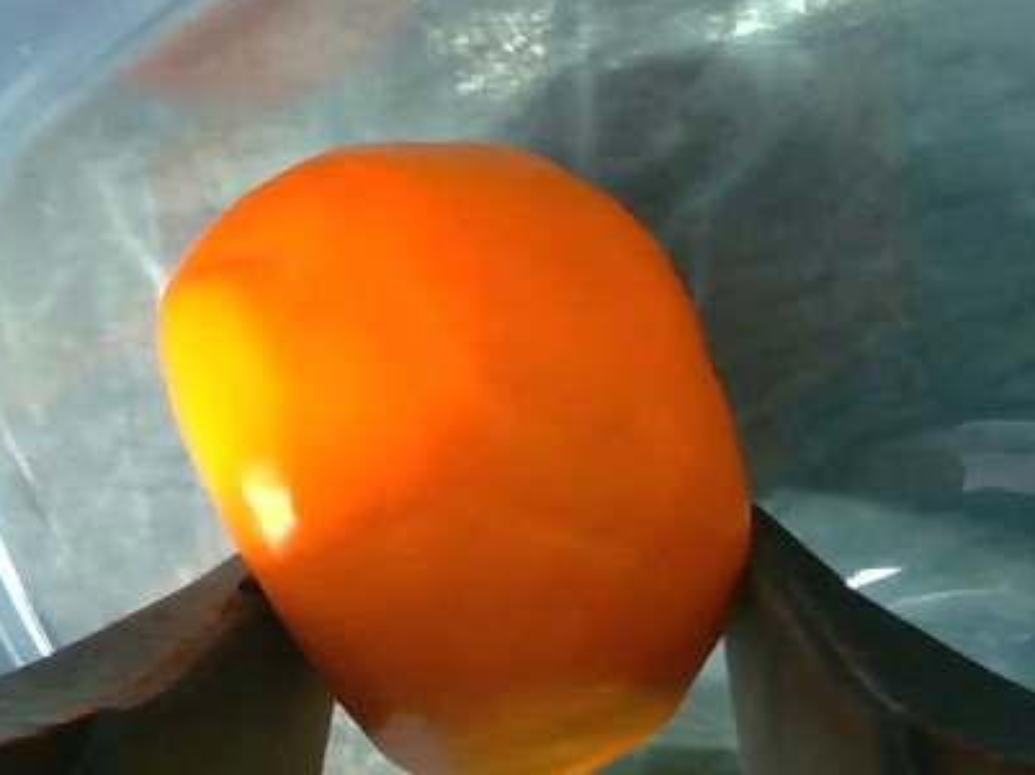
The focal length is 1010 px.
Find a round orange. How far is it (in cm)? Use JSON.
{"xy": [462, 457], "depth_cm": 9.6}
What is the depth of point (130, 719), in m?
0.075
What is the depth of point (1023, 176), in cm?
12.3
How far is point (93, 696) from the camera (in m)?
0.078
